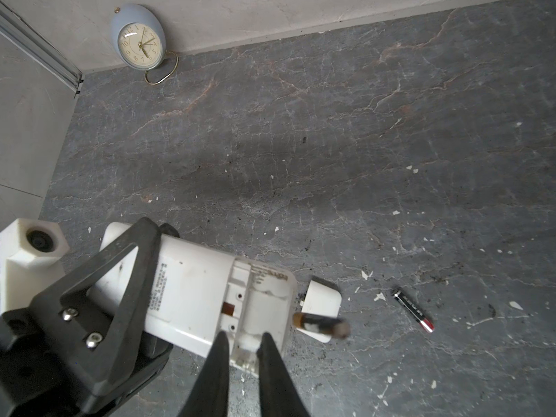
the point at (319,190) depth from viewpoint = 12.3 in
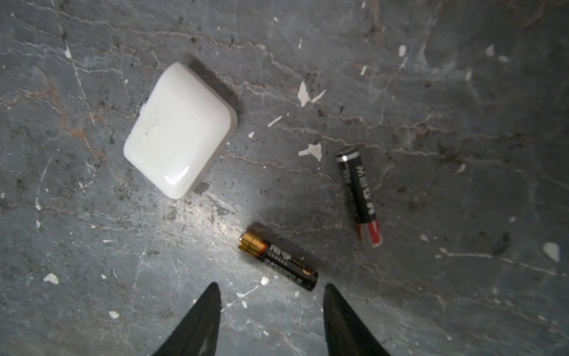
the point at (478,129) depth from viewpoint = 3.3 in
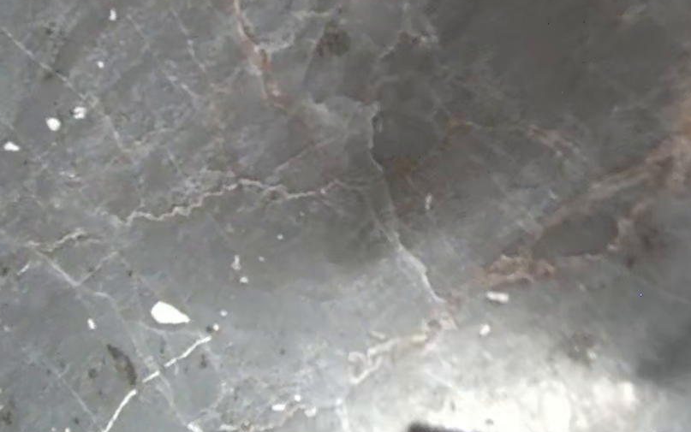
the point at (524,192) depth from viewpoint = 4.1 in
